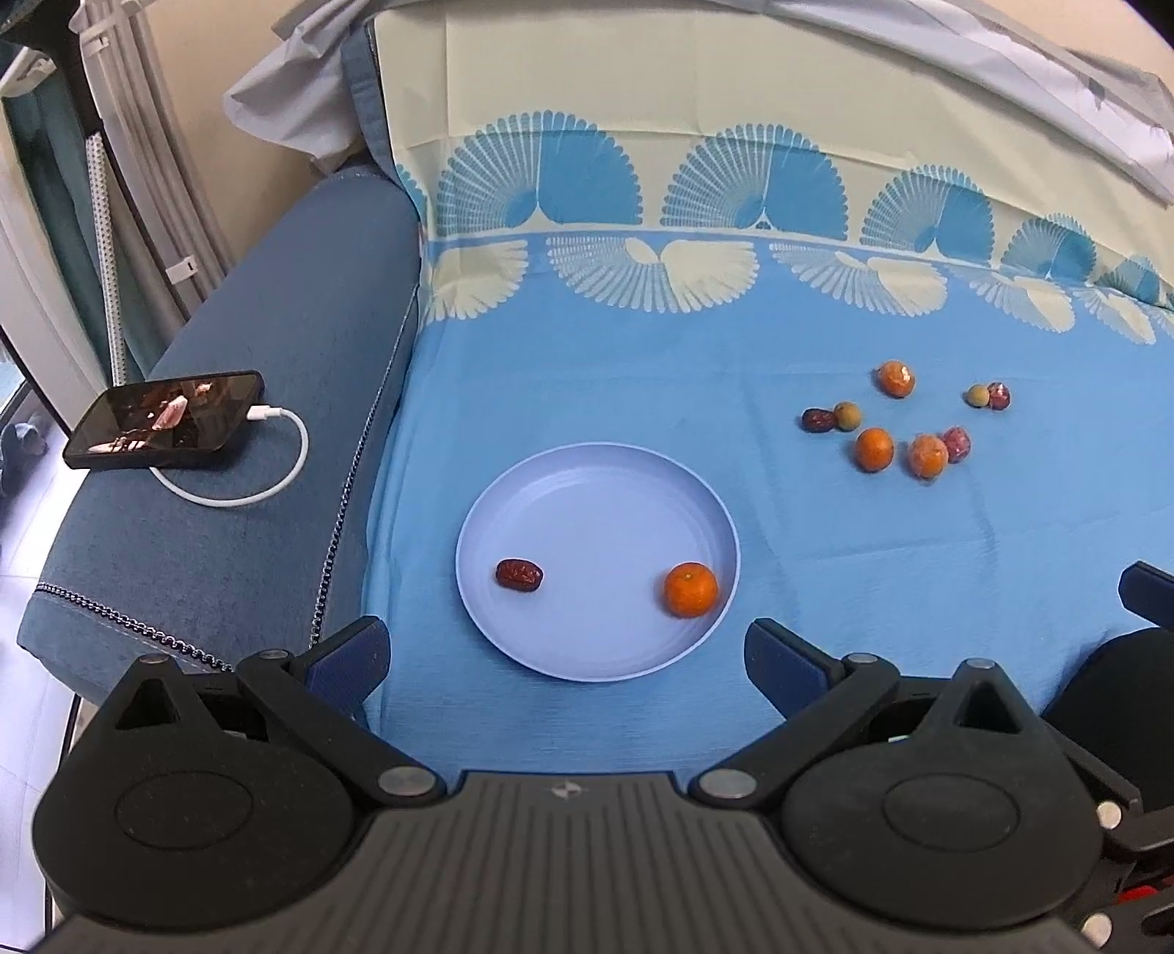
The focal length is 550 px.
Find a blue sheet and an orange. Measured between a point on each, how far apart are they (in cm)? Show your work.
Blue sheet: pixel (1000, 561), depth ≈ 35.8 cm
Orange: pixel (690, 584), depth ≈ 35.4 cm
Offset across the image ≈ 28.8 cm
Depth offset = 35.8 − 35.4 = 0.4 cm
Total distance = √(offset across the image² + depth offset²) = √(28.8² + 0.4²) = 28.8 cm
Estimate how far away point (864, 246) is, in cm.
66.5
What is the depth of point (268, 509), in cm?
30.2
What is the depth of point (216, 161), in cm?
71.7
